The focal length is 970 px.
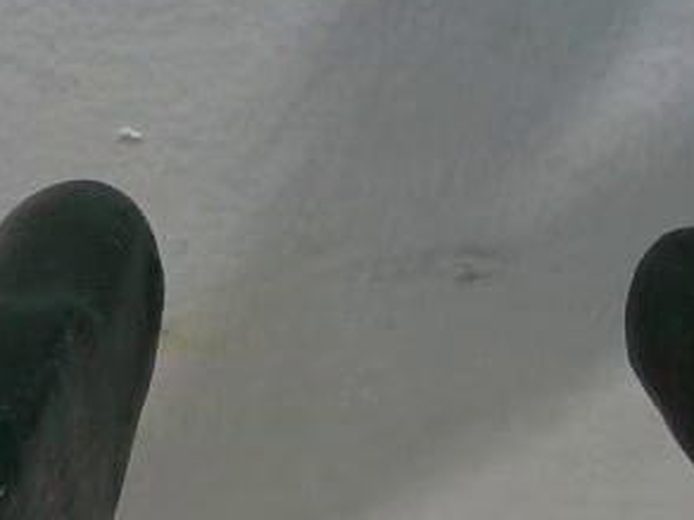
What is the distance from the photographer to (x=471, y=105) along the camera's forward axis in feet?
0.692

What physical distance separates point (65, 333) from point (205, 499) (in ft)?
0.778

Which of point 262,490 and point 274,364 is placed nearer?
point 274,364

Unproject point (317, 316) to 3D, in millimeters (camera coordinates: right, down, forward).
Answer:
(-8, 15, 250)

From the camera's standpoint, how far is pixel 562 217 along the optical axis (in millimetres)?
236

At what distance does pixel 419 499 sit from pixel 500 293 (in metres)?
0.092

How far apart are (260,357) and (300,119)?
76 mm

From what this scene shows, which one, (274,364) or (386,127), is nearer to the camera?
(386,127)

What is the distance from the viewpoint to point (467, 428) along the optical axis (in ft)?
0.948

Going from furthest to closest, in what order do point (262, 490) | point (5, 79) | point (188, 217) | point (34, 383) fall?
point (262, 490), point (188, 217), point (5, 79), point (34, 383)

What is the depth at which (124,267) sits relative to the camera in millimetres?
90

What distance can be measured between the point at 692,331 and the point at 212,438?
0.203 metres

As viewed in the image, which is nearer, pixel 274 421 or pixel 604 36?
pixel 604 36

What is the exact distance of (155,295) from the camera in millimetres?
105

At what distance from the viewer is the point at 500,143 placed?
0.219m

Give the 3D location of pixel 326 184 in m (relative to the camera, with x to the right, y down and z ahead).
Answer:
(-0.005, -0.018, 0.221)

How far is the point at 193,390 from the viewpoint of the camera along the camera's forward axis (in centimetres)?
26.4

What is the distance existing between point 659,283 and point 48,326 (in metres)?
0.063

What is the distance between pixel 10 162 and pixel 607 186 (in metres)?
0.137

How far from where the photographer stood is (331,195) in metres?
0.224

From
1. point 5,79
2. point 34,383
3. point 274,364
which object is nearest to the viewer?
point 34,383

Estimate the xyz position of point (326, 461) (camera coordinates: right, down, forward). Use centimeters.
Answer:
(-0.6, 6.0, 29.2)

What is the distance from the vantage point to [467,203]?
0.230m
